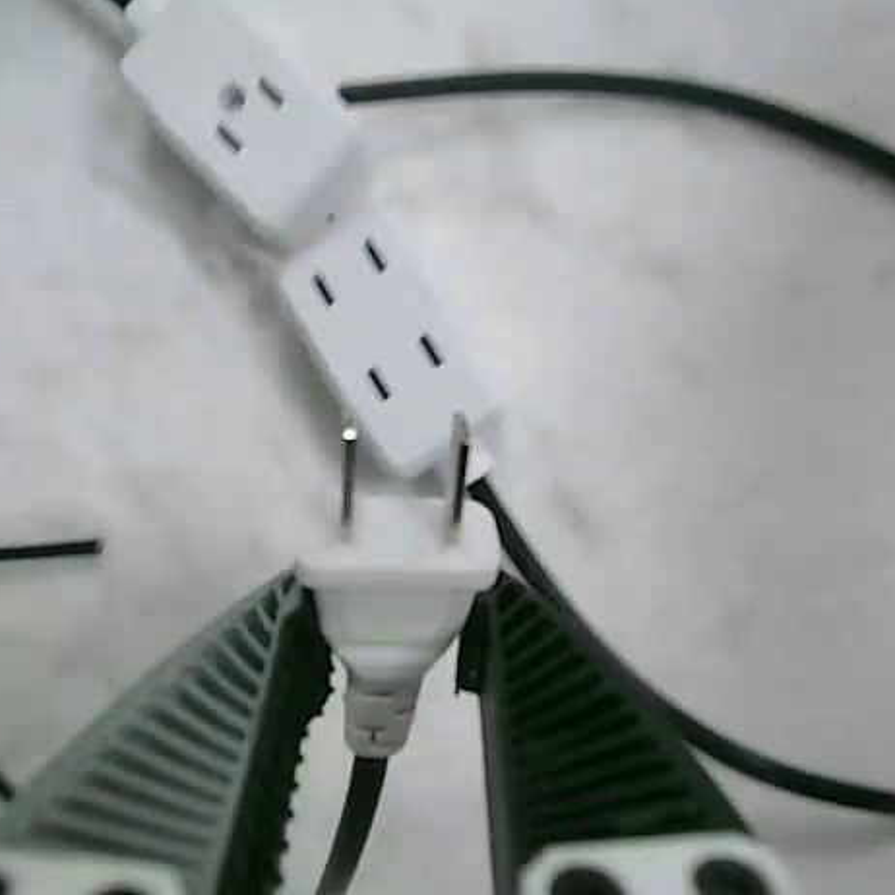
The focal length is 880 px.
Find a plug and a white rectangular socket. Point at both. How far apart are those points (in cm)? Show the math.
Plug: pixel (396, 574), depth ~ 11.6 cm
White rectangular socket: pixel (384, 343), depth ~ 17.8 cm
Difference across the image ~ 3.6 cm
Depth difference = 17.8 - 11.6 = 6.2 cm
Total distance = sqrt(difference across the image**2 + depth difference**2) = sqrt(3.6**2 + 6.2**2) = 7.2 cm
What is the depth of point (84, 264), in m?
0.20
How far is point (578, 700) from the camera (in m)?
0.10
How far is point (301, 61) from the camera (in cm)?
19.7
